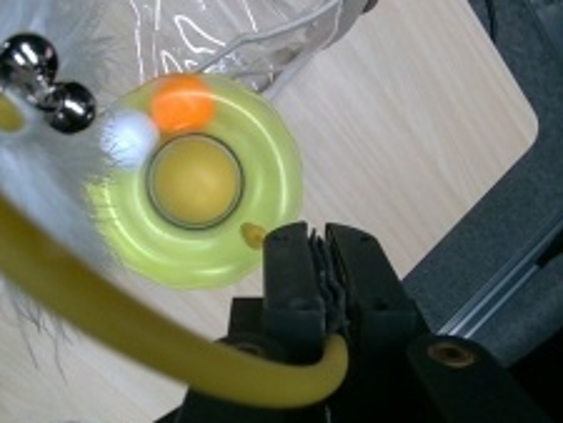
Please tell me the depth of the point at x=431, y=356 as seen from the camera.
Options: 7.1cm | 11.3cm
7.1cm

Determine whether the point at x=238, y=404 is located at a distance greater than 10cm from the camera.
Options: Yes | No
No

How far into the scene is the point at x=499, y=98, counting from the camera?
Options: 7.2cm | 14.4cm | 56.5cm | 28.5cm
56.5cm

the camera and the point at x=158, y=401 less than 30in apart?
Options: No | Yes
Yes

